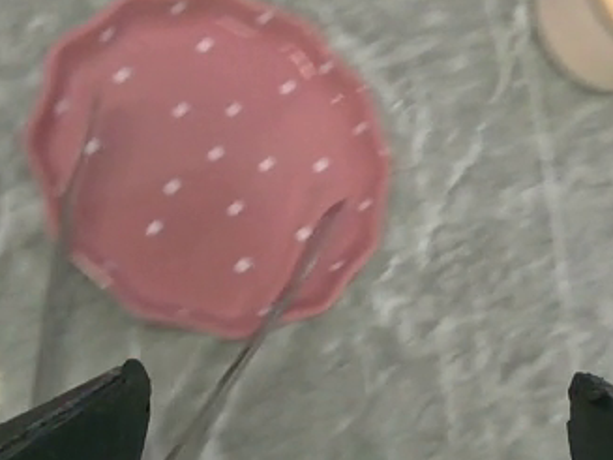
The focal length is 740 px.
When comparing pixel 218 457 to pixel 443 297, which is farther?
pixel 443 297

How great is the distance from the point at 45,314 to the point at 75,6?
0.170 metres

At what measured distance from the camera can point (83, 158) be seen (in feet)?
1.295

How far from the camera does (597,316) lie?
0.502m

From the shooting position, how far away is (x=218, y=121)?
428 mm

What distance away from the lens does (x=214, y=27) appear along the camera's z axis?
0.439 meters

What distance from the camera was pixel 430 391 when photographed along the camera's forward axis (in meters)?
0.442

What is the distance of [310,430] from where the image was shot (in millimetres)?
410

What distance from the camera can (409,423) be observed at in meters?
0.432

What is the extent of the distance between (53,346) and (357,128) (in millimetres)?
210

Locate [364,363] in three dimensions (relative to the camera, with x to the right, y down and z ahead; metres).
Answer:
(0.035, 0.079, 0.431)

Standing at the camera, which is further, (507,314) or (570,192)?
(570,192)

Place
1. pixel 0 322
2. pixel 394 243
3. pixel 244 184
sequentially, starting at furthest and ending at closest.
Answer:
pixel 394 243, pixel 244 184, pixel 0 322

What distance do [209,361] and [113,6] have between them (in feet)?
0.636

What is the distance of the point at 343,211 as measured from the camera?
0.436 meters

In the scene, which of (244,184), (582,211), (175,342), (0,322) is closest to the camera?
(0,322)

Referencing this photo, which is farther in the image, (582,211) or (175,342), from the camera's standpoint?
(582,211)

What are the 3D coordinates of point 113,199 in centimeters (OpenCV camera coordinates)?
(-9.9, -1.5, 39.6)

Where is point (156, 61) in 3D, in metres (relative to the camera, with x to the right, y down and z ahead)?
(-0.081, -0.092, 0.424)

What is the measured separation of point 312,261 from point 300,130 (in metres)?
0.081

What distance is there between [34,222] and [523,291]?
30.3 centimetres

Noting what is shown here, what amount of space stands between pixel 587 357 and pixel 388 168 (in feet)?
0.650

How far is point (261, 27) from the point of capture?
0.444 meters
